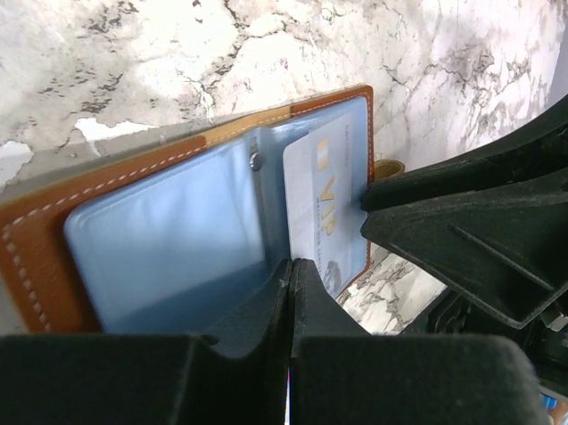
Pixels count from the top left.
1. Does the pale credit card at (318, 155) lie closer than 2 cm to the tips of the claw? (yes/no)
No.
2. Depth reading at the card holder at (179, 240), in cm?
The camera is 11.2 cm from the card holder at (179, 240).
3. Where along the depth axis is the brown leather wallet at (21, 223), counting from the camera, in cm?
Roughly 8.1 cm from the viewpoint.
